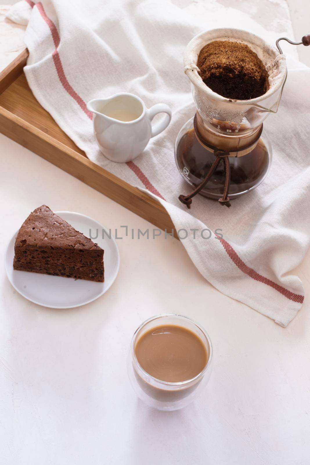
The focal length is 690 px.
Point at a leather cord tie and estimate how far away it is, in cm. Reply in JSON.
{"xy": [213, 168], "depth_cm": 86.8}
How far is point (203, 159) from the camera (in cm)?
88.1
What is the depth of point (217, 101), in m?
0.775
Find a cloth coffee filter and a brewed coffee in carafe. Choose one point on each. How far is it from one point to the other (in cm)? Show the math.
Cloth coffee filter: pixel (224, 103), depth ≈ 77.5 cm
Brewed coffee in carafe: pixel (229, 112), depth ≈ 78.9 cm
Gap across the image ≈ 1.0 cm
Depth gap = 78.9 - 77.5 = 1.4 cm
Straight-line distance = √(gap across the image² + depth gap²) = √(1.0² + 1.4²) = 1.7 cm
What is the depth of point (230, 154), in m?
0.849
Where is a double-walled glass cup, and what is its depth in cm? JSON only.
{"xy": [163, 388], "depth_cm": 76.4}
